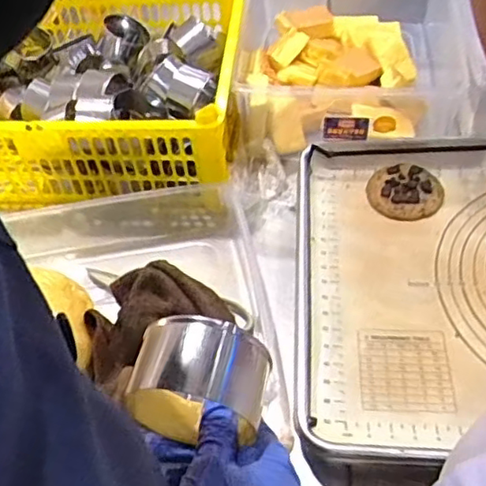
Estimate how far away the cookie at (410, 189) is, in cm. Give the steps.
Endpoints: (365, 192), (444, 192)
Actual size ≈ 9.6 cm
Apparent size = 444 - 365 = 79 px
Focal length ≈ 610 px
Distance from the camera = focal length × actual size / apparent size = 610 × 9.6 / 79 = 74.1 cm
